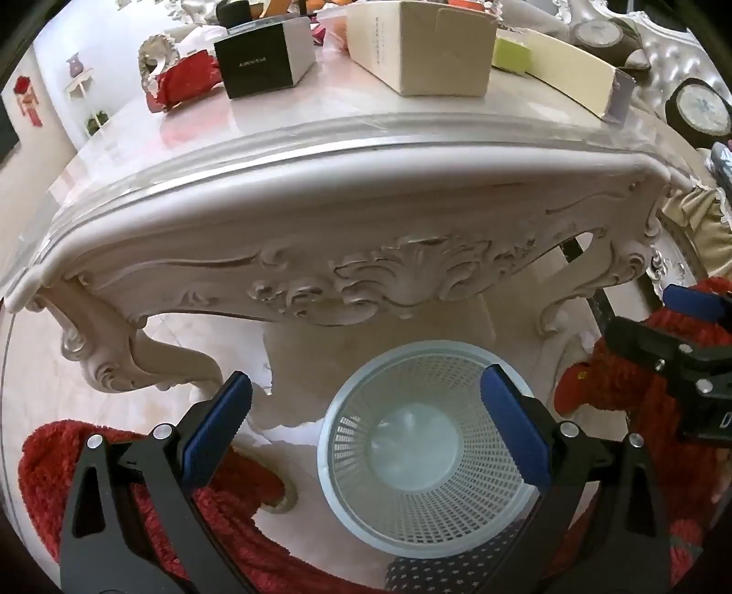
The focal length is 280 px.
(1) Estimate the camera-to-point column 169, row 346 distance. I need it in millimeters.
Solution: Approx. 324 mm.
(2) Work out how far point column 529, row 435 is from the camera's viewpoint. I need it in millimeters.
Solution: Approx. 66 mm.
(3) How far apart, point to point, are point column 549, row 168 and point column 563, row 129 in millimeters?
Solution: Approx. 30 mm.
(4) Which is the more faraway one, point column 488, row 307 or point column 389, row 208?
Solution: Point column 488, row 307.
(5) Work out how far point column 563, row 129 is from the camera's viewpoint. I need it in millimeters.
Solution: Approx. 99 mm.
